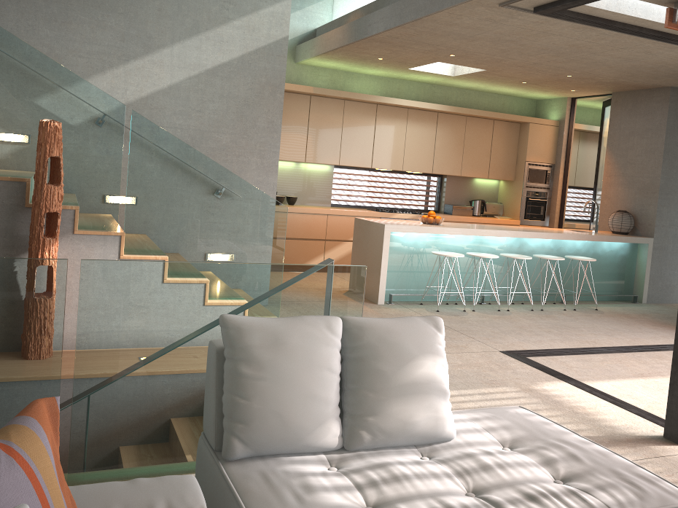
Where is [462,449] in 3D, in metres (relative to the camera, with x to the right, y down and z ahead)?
(0.49, 0.77, 2.60)

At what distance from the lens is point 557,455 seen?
8.47 ft

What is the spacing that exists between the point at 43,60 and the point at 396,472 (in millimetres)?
3719

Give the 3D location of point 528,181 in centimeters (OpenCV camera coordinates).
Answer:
(307, -117, 1037)

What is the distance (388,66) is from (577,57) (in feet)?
8.53

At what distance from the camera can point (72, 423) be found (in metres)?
2.78

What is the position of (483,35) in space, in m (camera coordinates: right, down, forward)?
(1.48, -2.24, 6.46)

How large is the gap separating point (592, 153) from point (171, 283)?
988 cm

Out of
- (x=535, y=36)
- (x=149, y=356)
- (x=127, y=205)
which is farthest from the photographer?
(x=535, y=36)

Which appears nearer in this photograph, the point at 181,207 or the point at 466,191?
the point at 181,207

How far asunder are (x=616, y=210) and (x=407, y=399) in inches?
311

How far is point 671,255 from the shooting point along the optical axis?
8971 mm

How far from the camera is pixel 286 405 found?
233 centimetres

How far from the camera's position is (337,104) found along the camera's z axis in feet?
29.9

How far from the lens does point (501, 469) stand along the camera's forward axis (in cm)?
240

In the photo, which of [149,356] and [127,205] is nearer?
[149,356]

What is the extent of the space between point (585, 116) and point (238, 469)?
10795 millimetres

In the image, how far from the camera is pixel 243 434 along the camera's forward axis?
90.2 inches

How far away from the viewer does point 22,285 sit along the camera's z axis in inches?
103

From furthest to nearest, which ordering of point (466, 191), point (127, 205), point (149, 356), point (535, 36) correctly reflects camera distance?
point (466, 191), point (535, 36), point (127, 205), point (149, 356)

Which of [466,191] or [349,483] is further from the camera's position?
[466,191]

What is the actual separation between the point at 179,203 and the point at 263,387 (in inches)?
114

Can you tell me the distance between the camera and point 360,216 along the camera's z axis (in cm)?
925
